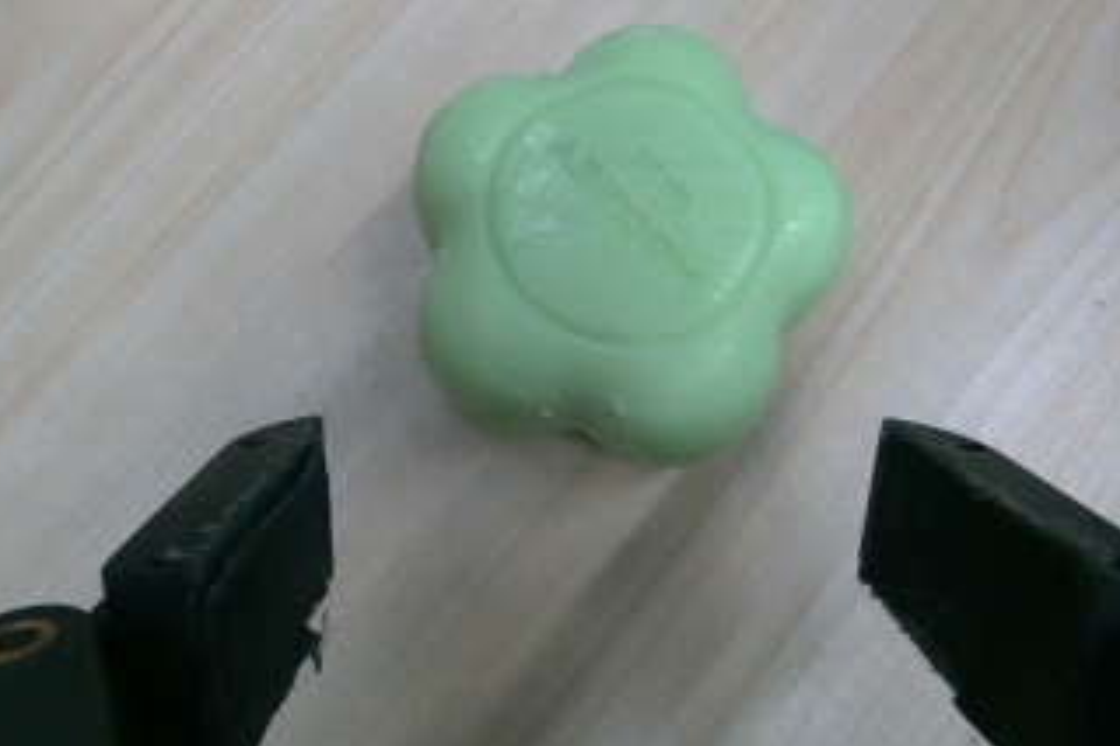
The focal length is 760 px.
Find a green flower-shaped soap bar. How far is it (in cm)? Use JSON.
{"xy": [638, 218], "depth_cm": 10.2}
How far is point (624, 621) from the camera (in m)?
0.129
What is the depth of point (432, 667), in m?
0.128
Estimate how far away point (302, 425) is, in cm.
9.2
